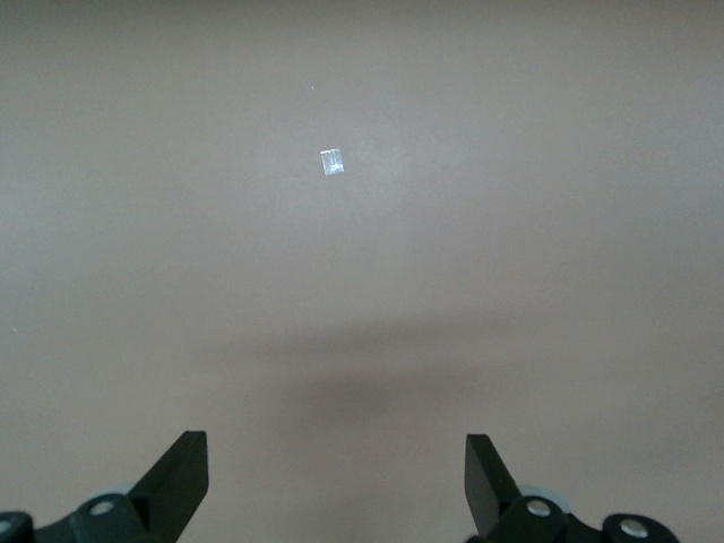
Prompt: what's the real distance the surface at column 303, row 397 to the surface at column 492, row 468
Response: Approx. 48.6 cm.

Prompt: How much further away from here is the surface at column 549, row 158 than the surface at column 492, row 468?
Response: Approx. 42.3 cm.

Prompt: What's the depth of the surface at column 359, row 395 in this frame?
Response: Approx. 58.1 cm.

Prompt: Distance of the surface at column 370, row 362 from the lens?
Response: Approx. 57.6 cm.

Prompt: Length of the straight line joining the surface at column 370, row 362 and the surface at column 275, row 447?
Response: Approx. 17.5 cm.

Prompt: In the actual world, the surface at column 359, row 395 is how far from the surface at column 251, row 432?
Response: Approx. 15.4 cm.

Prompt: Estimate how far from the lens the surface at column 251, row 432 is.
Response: Approx. 58.9 cm.

